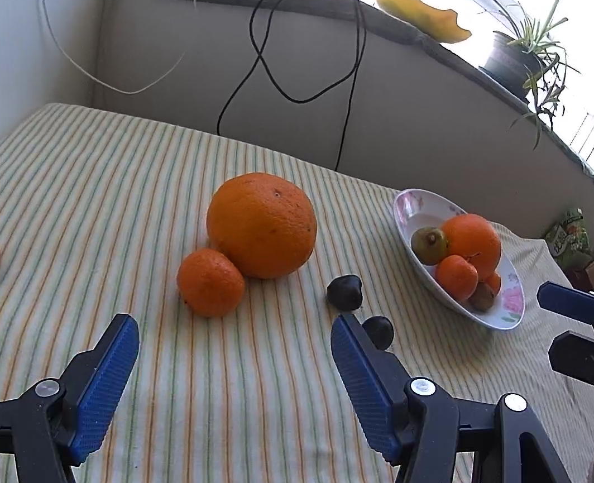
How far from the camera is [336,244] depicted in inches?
11.04

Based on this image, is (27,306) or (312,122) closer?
(27,306)

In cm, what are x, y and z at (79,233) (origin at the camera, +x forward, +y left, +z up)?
(18.4, 13.6, 0.4)

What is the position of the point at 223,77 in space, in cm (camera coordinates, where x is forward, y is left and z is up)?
(44.9, 10.0, 23.8)

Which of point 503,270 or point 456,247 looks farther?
point 503,270

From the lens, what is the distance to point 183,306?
185mm

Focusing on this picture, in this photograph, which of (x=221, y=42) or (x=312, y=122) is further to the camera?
(x=312, y=122)

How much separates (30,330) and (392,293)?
249mm

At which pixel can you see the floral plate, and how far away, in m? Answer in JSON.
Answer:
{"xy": [504, 304], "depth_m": 0.290}

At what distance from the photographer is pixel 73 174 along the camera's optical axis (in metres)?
0.215

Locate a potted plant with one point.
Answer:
(520, 54)

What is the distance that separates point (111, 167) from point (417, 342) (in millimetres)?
273

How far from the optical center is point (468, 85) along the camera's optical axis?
0.508 m

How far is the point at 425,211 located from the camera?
1.144ft

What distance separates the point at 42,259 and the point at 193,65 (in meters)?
0.376

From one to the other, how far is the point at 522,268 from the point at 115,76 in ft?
2.160

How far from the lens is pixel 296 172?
33.3cm

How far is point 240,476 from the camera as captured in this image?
12.9 centimetres

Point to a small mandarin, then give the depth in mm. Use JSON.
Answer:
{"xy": [211, 283], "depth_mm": 172}

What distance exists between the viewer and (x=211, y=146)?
311 millimetres
